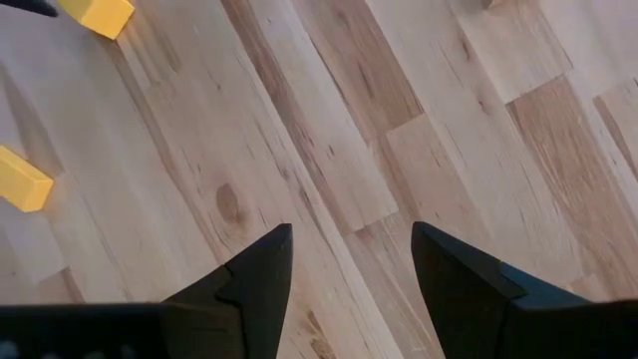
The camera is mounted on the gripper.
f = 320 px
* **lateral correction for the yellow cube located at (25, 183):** Left.
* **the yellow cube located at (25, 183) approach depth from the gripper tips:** 5.5 inches.
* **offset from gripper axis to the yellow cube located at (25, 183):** Left: 9.8 inches; down: 1.4 inches.
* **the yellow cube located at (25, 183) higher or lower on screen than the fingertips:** Higher.
